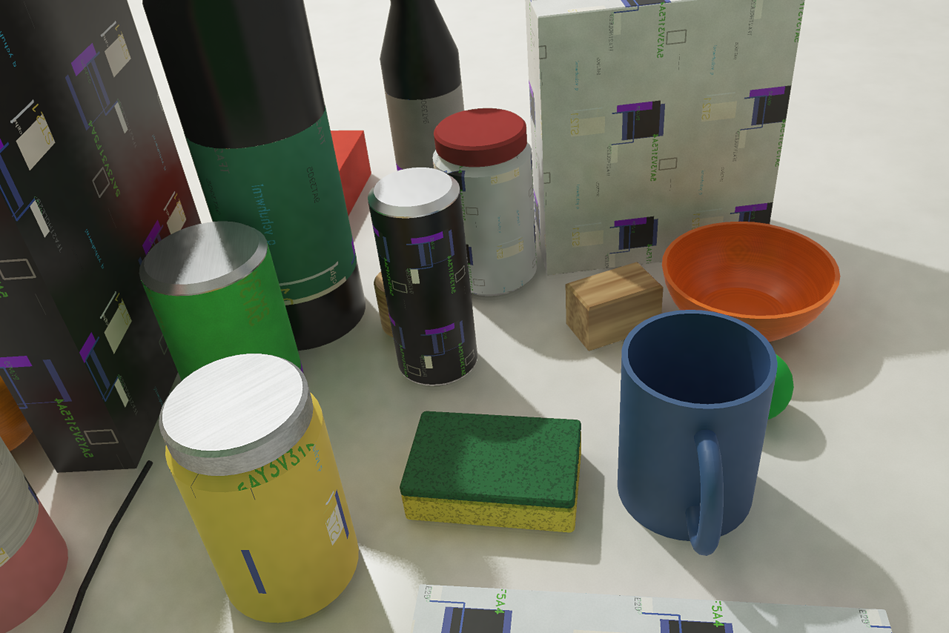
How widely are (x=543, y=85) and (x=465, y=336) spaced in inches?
6.65

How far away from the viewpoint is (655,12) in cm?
51.0

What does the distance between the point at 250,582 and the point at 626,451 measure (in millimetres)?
193

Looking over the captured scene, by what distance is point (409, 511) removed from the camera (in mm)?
447

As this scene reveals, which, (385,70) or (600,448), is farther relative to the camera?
(385,70)

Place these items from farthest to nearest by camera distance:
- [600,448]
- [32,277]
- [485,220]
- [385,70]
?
[385,70], [485,220], [600,448], [32,277]

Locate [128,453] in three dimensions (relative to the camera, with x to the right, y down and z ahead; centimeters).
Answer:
(-20.5, 8.2, 49.2)

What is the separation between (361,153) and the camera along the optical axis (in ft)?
2.447

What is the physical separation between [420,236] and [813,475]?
25.3cm

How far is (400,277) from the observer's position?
0.483m

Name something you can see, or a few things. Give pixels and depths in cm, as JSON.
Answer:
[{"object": "can", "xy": [217, 296], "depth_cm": 46.0}]

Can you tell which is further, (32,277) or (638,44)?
(638,44)

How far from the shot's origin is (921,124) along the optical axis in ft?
2.505

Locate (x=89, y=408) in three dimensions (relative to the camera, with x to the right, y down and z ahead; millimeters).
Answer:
(-218, 52, 469)

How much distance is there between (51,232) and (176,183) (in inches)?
6.71

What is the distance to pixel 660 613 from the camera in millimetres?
376

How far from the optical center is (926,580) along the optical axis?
1.307 feet

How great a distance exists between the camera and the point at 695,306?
51.5 cm
